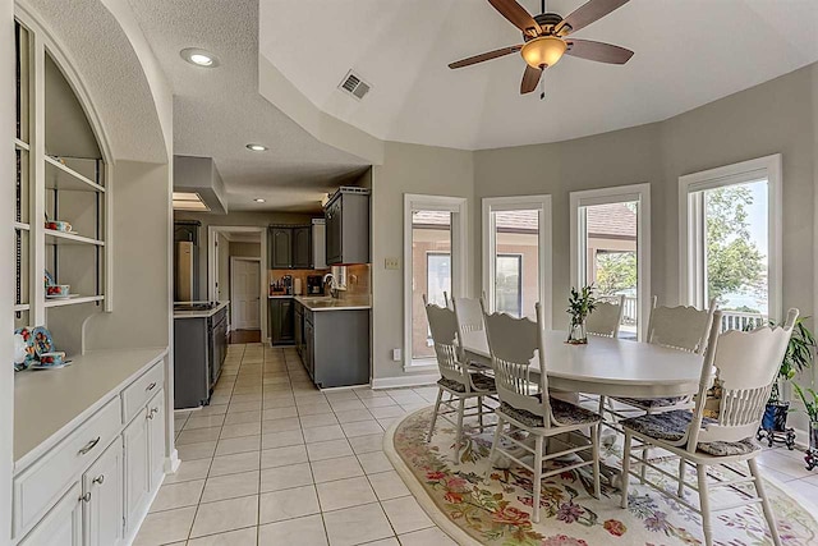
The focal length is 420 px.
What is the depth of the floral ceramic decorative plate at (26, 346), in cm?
208.8
